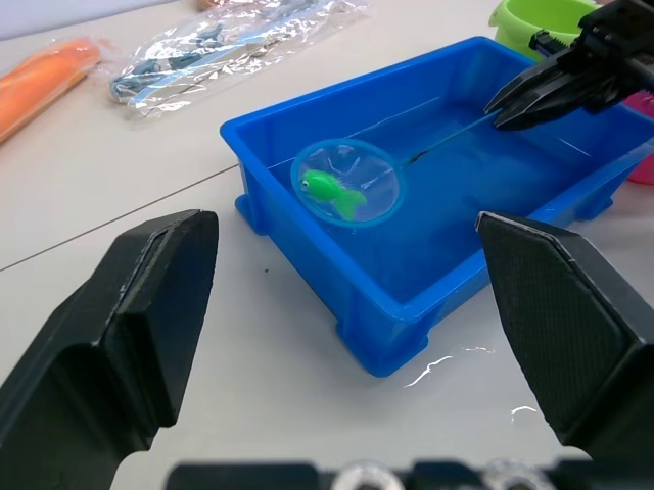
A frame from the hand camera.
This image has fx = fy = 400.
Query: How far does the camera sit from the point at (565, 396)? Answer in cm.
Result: 6.6 cm.
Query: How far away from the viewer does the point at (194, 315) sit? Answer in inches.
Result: 3.1 in.
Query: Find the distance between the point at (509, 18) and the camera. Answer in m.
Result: 0.389 m.
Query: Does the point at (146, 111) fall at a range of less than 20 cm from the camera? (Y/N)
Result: N.
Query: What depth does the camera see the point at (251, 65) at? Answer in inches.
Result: 19.4 in.
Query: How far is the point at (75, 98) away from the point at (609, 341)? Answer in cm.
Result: 54.4 cm.
